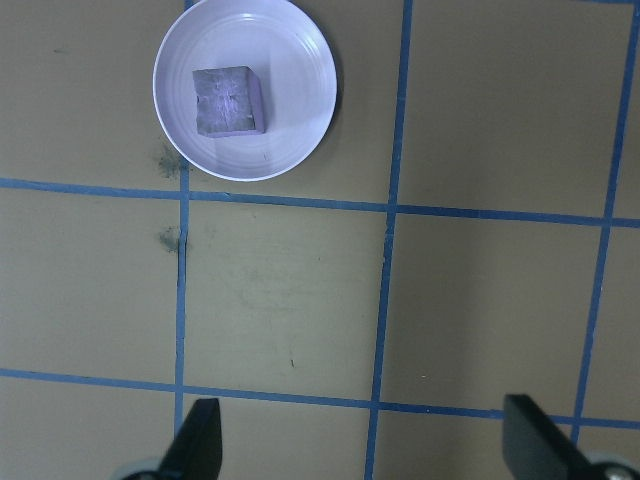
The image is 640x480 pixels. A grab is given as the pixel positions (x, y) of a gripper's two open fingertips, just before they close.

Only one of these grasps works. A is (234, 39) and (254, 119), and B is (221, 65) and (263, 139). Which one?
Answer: B

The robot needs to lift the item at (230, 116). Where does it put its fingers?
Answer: [[195, 108], [268, 101]]

